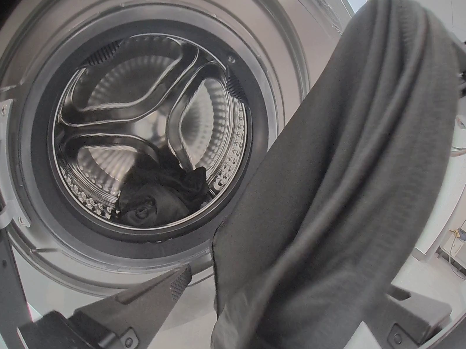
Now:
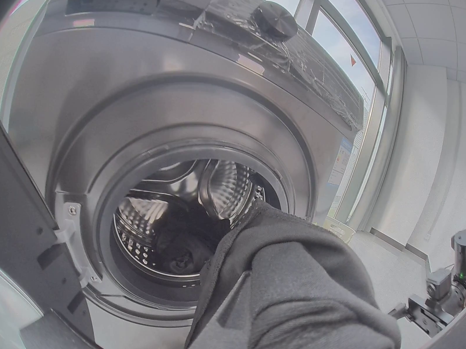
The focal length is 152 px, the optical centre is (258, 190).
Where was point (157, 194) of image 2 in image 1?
[119, 137]
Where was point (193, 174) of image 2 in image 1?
[162, 115]
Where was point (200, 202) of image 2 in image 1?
[170, 148]
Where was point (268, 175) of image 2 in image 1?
[251, 61]
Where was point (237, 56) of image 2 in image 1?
out of view
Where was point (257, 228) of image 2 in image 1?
moved
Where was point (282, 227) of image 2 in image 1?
moved
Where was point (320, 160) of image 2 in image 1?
[315, 69]
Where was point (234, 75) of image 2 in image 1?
out of view
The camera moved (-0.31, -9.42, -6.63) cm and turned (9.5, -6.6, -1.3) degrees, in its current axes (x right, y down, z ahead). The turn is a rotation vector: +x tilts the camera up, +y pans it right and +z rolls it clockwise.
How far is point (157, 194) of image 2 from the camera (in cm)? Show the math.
In image 1: (119, 137)
Lens distortion: too large to triangulate
Depth ~ 40.3 cm
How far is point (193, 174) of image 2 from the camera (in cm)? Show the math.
In image 1: (162, 115)
Lens distortion: too large to triangulate
Depth ~ 43.6 cm
